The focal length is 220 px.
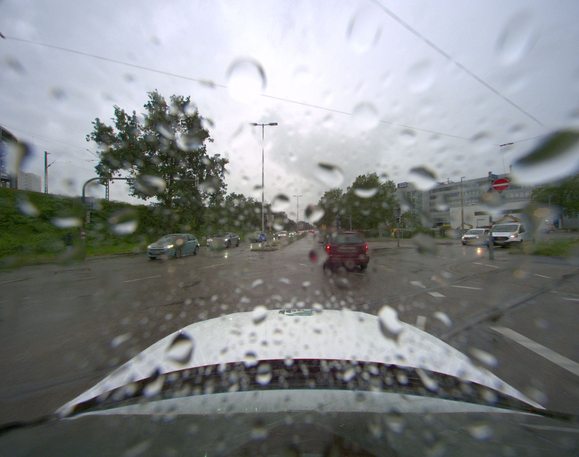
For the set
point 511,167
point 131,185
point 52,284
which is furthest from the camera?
point 131,185

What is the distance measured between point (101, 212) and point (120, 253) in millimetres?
16276

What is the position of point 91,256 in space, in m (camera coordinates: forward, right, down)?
(16.06, -14.94, 2.12)

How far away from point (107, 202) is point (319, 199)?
142 feet

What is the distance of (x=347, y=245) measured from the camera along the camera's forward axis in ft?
24.1

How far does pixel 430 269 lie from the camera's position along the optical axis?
799 cm

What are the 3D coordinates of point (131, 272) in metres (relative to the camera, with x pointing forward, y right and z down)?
(8.35, -6.25, 1.73)

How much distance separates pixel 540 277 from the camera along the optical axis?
6382mm

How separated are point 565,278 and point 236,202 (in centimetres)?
6684

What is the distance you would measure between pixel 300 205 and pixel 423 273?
38.0 feet

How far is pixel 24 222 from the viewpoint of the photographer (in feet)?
59.3

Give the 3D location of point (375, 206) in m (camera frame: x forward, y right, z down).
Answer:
(59.85, 22.59, -5.79)

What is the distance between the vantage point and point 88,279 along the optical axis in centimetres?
717

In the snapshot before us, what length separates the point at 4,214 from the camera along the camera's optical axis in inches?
708

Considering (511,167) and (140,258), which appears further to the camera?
(140,258)

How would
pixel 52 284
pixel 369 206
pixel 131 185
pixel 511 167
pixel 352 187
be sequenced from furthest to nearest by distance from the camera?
pixel 352 187 > pixel 369 206 > pixel 131 185 > pixel 511 167 > pixel 52 284

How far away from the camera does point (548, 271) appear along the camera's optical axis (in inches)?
286

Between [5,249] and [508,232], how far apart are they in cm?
3463

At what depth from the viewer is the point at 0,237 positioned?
15770mm

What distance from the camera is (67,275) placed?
8.01 m

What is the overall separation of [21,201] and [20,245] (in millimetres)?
12073

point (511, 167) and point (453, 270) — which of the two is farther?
point (511, 167)
